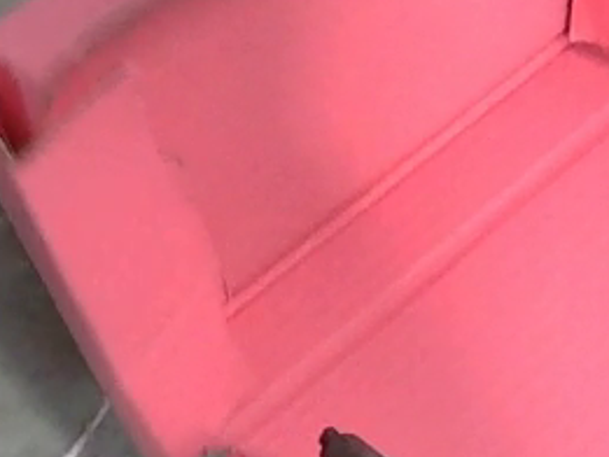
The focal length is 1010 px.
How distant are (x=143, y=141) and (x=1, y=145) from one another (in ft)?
0.064

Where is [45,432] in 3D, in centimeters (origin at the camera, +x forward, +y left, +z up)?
(17.9, 4.8, -3.7)

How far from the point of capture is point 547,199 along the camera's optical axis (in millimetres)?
204

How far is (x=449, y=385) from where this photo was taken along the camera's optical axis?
0.179 meters

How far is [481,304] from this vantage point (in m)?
0.190

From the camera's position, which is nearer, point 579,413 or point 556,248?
point 579,413

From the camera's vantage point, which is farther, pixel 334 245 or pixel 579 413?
pixel 334 245

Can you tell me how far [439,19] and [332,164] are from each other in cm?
3.4

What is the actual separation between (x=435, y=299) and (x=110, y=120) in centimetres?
8.5

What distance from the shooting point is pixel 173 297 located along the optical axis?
150mm

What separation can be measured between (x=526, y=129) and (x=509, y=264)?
0.034m

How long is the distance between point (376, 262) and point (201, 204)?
3.8cm

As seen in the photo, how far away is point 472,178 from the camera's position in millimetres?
208

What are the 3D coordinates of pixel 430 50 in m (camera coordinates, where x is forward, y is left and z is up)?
(0.203, -0.023, 0.034)

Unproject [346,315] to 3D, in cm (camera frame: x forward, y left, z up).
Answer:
(19.0, -0.7, -1.7)

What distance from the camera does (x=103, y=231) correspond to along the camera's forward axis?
0.133 meters

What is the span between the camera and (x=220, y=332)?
6.46 inches

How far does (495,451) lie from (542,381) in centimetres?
1.5

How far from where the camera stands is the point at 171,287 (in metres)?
0.149

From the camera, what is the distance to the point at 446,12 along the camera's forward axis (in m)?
0.201
